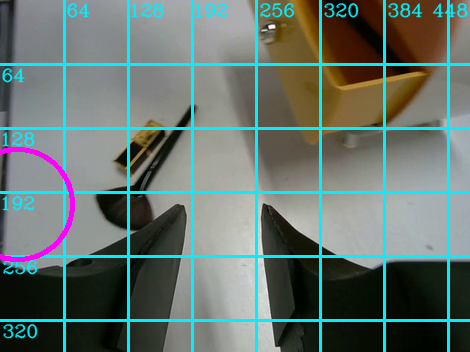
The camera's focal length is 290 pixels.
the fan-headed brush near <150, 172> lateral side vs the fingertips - left
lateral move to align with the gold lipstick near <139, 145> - 0.114 m left
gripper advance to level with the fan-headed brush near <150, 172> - 0.152 m
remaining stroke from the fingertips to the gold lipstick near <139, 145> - 0.179 m
